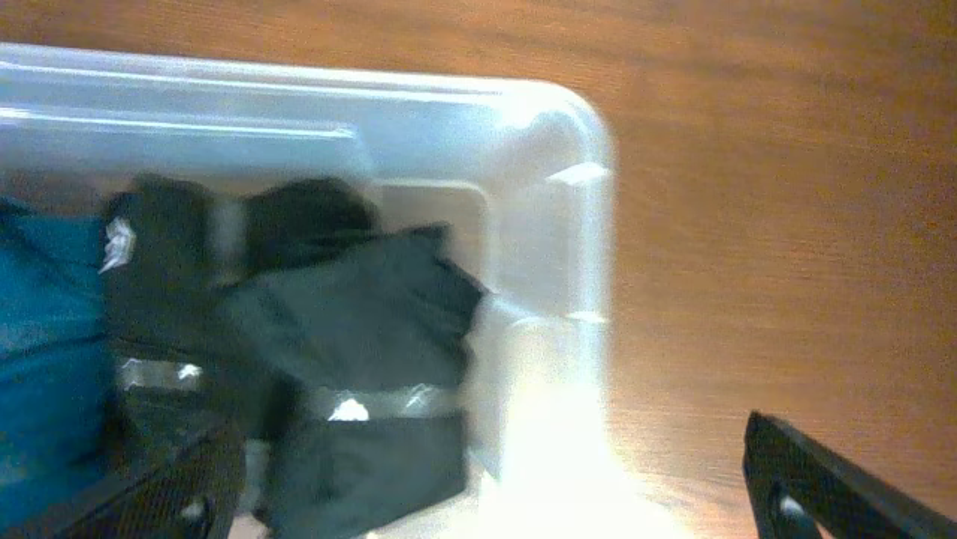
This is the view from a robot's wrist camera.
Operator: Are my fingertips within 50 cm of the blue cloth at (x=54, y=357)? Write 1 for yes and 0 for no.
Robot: 1
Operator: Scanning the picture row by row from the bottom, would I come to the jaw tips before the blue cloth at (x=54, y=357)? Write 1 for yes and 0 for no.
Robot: 1
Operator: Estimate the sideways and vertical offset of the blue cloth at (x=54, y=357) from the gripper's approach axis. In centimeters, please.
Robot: left by 20.1, down by 6.3
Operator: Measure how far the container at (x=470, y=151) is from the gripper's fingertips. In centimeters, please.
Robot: 17.6
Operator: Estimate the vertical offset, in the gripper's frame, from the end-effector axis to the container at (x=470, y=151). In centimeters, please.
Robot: up by 2.3
